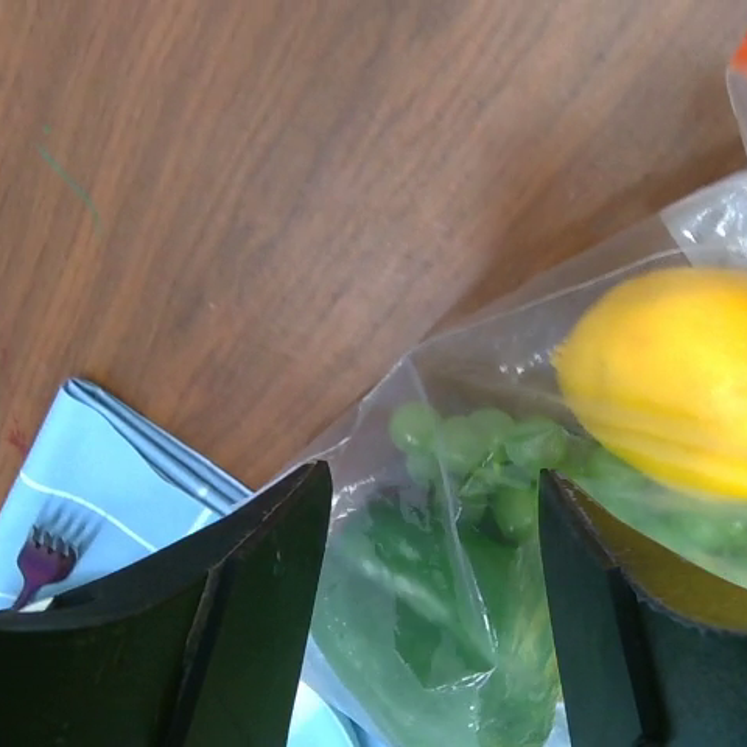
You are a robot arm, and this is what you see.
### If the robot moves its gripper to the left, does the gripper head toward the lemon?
No.

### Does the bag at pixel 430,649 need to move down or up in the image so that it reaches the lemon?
up

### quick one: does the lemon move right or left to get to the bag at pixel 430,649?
left

